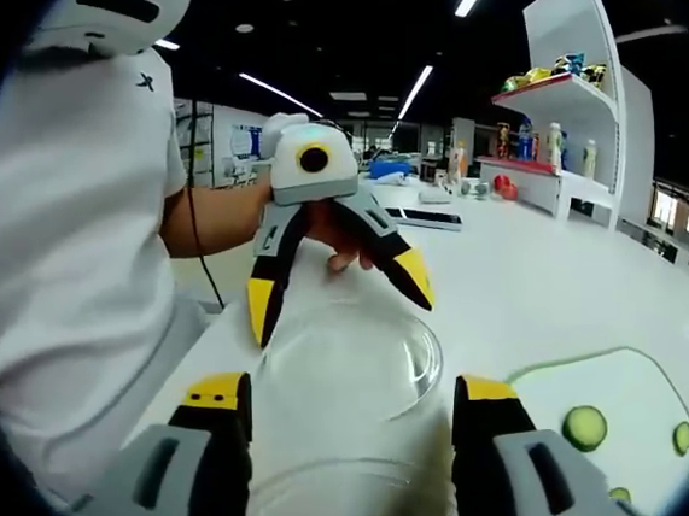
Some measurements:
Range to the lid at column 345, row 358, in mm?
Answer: Around 157 millimetres
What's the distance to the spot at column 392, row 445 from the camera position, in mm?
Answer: Around 98 millimetres
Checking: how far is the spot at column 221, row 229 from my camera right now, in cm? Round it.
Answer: Around 29 centimetres
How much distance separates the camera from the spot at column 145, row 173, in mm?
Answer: Around 164 millimetres
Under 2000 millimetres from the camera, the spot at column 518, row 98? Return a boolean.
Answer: True
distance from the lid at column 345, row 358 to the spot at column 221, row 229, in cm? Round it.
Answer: Around 23 centimetres
